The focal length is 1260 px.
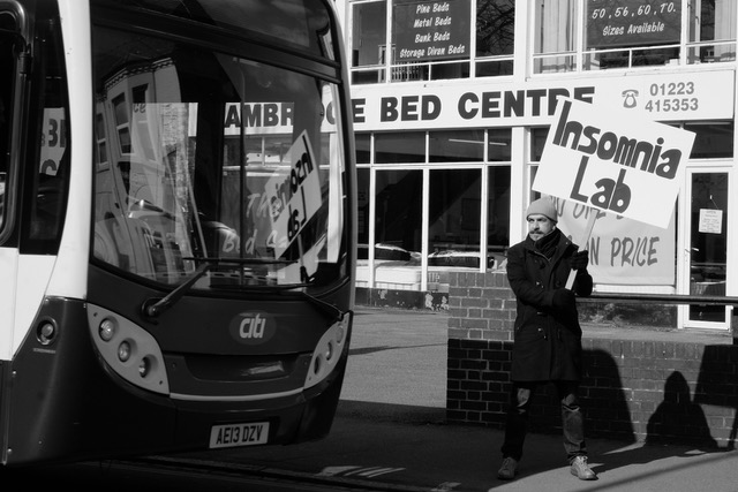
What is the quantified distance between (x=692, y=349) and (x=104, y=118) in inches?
199

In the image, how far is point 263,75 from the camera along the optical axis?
7145 millimetres

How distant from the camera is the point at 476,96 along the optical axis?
21938mm

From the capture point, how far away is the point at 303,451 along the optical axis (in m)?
9.33

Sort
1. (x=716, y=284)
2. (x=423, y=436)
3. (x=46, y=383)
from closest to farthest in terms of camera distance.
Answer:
(x=46, y=383)
(x=423, y=436)
(x=716, y=284)

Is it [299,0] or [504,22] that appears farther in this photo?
[504,22]

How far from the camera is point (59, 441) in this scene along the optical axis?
19.6ft

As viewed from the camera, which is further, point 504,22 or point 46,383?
point 504,22

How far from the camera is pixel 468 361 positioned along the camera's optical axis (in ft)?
33.6

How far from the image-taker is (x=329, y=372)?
7.41 metres

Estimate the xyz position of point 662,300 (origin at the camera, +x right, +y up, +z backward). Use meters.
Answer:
(2.20, -0.41, -9.41)

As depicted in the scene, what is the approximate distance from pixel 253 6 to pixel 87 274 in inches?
78.6

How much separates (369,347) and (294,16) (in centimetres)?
949

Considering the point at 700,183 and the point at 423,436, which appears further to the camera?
the point at 700,183

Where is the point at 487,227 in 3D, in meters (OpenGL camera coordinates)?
(2.06, 0.32, -21.92)

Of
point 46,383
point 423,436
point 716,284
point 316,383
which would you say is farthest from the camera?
point 716,284

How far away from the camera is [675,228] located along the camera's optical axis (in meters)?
19.6

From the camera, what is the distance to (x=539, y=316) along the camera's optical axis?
8070 mm

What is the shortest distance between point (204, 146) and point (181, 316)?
1006 mm

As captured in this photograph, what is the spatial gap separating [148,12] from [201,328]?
1650 millimetres

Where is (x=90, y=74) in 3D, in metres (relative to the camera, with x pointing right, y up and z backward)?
(-1.36, 0.84, -6.12)

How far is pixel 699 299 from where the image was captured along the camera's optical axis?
9250 mm

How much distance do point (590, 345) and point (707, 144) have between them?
10708 millimetres
